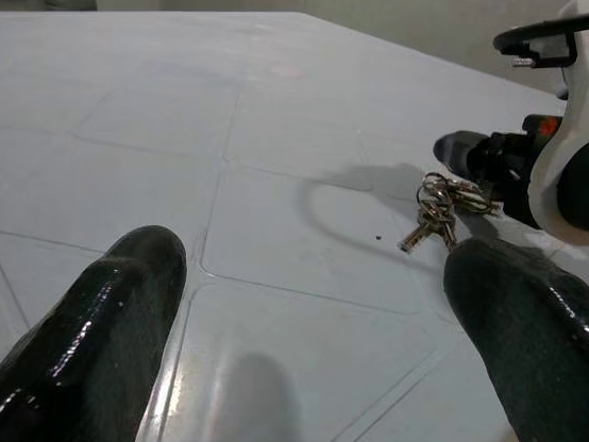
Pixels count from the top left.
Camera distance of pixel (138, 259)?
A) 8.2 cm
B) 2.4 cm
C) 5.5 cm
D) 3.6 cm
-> A
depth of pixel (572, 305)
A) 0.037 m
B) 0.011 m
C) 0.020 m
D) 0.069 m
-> D
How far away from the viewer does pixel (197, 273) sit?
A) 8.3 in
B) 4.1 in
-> A
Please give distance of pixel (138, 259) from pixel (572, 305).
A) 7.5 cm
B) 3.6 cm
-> A
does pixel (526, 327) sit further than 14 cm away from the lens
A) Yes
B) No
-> B
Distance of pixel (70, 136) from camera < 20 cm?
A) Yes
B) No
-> B
